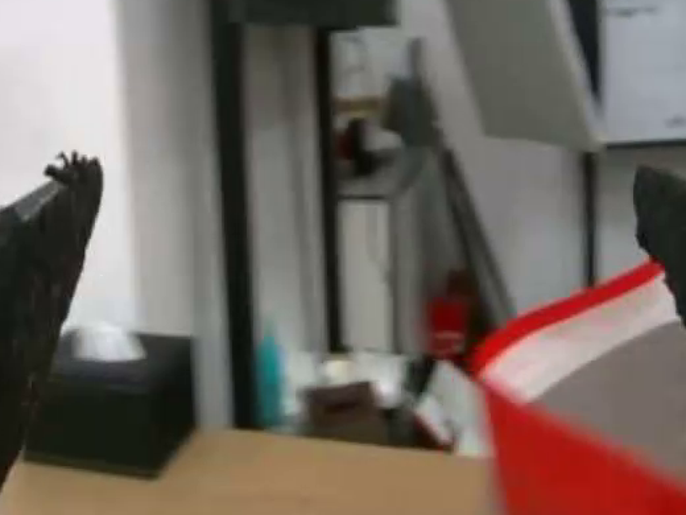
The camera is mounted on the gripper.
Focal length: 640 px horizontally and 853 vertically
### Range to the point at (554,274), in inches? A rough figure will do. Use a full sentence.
Relative to the camera, the point at (554,274) sits at a depth of 116 inches.

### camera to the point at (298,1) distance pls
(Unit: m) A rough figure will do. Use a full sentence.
The point at (298,1) lies at roughly 1.05 metres from the camera.

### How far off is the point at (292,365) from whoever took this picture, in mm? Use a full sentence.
The point at (292,365) appears at a camera distance of 1281 millimetres.

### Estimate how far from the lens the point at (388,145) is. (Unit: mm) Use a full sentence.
Relative to the camera, the point at (388,145) sits at a depth of 2271 millimetres.

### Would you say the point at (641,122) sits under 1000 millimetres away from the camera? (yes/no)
no

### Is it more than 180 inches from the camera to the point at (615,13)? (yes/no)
no

